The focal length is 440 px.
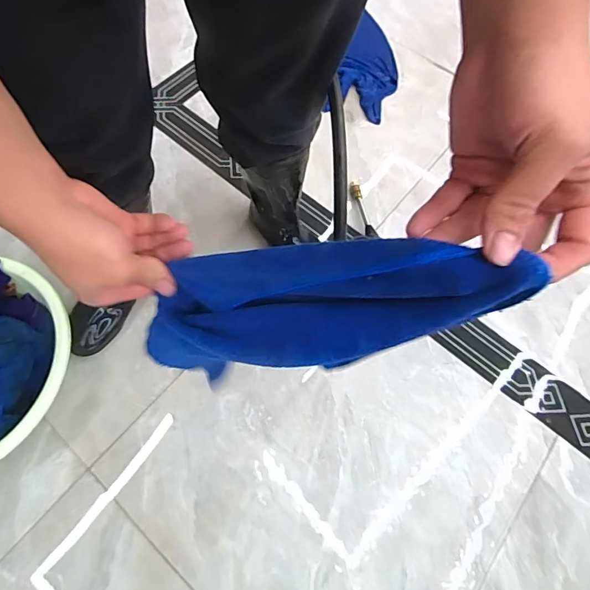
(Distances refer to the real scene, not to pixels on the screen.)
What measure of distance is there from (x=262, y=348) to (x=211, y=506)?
0.542 metres

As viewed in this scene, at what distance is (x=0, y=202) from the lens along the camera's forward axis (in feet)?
0.876

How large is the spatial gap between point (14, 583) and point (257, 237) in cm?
70.5

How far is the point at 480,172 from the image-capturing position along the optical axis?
25.1cm

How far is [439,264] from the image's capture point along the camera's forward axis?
23.2 cm

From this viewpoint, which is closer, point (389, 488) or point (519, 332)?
point (389, 488)

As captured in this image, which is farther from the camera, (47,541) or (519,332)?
(519,332)

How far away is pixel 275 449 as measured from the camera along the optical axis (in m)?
0.810

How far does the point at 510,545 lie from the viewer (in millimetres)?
790

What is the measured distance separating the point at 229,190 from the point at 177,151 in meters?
0.172

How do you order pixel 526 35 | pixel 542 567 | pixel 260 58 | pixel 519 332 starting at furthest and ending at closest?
pixel 519 332, pixel 542 567, pixel 260 58, pixel 526 35

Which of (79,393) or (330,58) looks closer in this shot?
(330,58)

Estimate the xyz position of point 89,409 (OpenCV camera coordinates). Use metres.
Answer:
(-0.366, 0.200, 0.779)

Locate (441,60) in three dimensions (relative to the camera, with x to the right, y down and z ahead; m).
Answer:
(0.431, -0.694, 1.241)

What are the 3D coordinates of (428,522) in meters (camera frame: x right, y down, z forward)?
(0.218, 0.370, 0.785)

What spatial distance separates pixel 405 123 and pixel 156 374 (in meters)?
0.845

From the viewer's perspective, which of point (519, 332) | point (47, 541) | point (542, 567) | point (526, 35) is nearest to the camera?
point (526, 35)

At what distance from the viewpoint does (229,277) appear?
13.12 inches

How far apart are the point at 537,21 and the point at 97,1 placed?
1.178 ft

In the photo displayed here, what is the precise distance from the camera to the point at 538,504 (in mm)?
814

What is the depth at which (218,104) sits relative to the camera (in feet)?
1.781

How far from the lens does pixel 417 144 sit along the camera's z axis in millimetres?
1073

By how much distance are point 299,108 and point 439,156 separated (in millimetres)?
654
